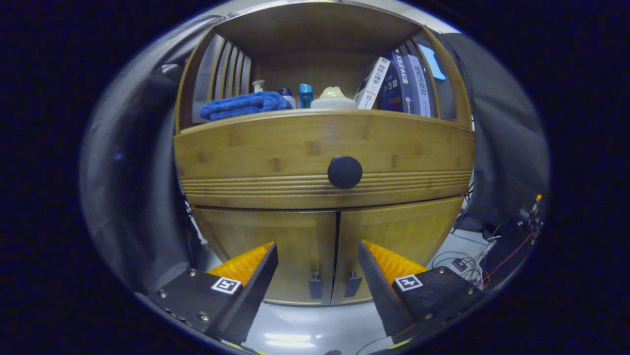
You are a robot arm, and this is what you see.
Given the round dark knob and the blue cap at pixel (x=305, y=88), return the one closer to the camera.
The round dark knob.
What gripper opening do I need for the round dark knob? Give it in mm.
39mm.
